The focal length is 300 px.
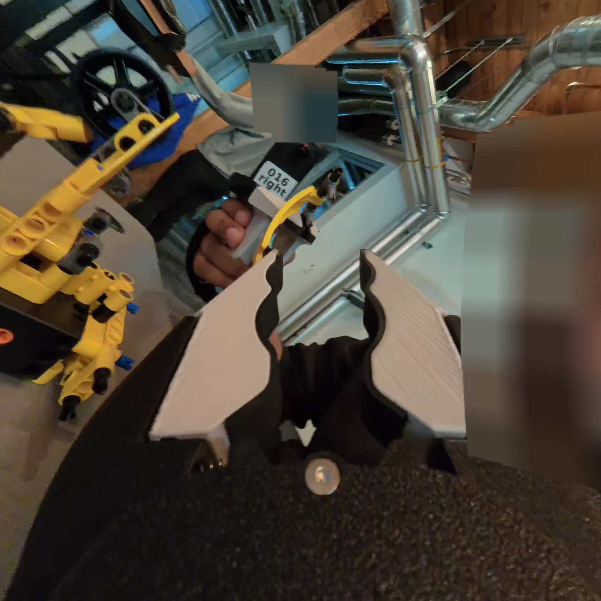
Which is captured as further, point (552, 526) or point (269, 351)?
point (269, 351)

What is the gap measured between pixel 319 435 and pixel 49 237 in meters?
0.328

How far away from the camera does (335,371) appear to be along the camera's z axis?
0.439 m

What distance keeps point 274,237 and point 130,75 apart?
0.498ft

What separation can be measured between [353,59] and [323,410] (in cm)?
306.3

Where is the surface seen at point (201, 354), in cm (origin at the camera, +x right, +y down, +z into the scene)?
(-2.5, 1.4, 8.4)

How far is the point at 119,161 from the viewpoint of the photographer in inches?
3.83

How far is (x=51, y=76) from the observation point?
1.032m

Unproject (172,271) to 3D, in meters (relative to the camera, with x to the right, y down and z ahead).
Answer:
(-1.220, -0.298, 3.058)

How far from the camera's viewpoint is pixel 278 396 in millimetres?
80

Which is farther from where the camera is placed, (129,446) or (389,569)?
(129,446)

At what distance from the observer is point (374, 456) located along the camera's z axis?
0.970ft

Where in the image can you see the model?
(41, 254)

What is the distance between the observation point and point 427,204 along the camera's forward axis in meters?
3.107

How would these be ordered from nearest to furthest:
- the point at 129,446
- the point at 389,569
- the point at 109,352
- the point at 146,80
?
the point at 389,569
the point at 129,446
the point at 146,80
the point at 109,352

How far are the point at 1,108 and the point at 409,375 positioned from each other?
0.139 metres

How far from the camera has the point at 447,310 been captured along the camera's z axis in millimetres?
2624

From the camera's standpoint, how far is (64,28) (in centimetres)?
173.4
